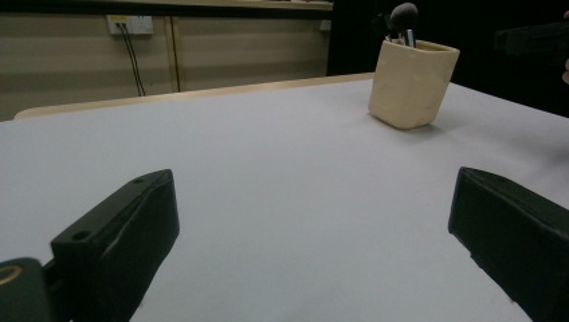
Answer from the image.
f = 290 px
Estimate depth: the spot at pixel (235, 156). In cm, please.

The spot at pixel (235, 156) sits about 31.6 centimeters away.

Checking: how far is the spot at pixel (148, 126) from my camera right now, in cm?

Estimated at 35.7 centimeters.

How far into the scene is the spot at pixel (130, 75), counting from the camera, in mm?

Looks like 1319 millimeters.

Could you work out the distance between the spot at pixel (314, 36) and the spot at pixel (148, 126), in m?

It's about 1.625 meters.

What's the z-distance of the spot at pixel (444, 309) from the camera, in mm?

About 181 millimeters from the camera.

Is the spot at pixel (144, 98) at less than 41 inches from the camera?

Yes.

